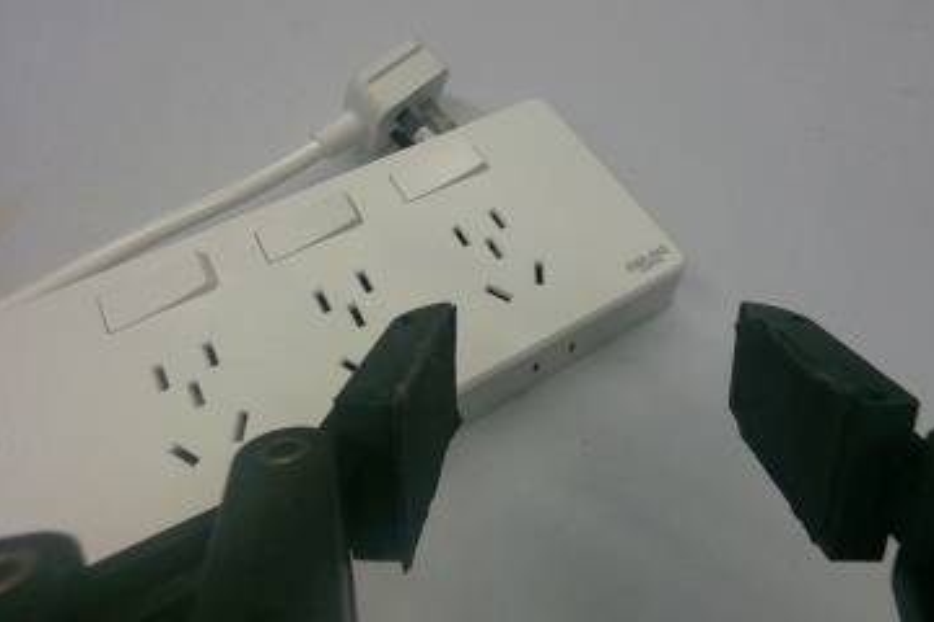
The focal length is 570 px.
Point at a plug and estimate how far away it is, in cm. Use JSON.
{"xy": [400, 84], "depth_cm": 19.1}
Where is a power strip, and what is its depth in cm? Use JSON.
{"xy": [195, 351], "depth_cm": 14.9}
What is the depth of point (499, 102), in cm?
23.4
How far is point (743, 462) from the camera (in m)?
0.17
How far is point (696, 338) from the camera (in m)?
0.18
